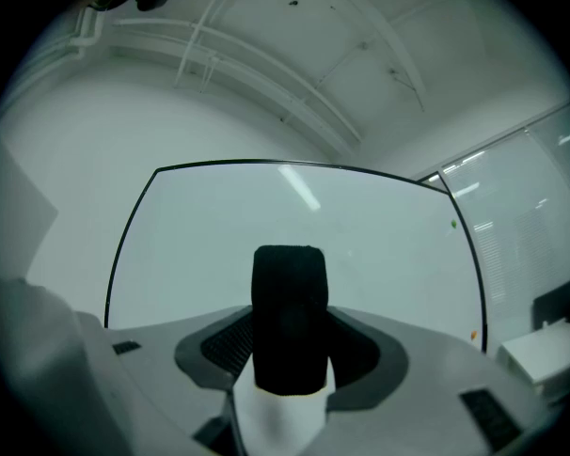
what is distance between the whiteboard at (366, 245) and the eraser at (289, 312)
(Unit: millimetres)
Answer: Just about 270 millimetres.
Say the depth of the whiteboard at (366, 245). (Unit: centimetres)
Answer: I'd say 28.9 centimetres.
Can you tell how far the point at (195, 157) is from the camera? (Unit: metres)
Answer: Maybe 0.852 metres.
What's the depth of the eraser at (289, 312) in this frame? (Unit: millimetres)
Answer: The camera is 90 millimetres from the eraser at (289, 312).
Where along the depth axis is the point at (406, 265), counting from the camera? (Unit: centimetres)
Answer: Around 26.8 centimetres.
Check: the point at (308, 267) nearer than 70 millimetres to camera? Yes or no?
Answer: no
